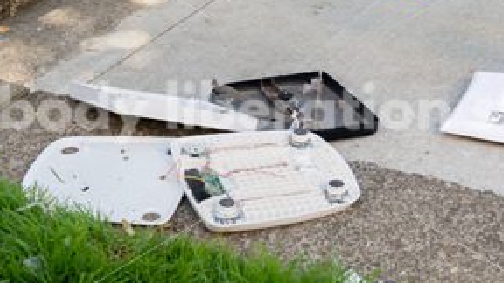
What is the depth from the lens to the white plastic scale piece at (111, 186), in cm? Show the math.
Opposite edges: (21, 182), (182, 187)
True size parallel to the image plane ≈ 39.0 cm
Size in the image = √((182 - 21)² + (187 - 182)²) = 161 px
Focal length ≈ 940 px
Depth = focal length · true size / size in the image = 940 · 39.0 / 161 = 227.7 cm
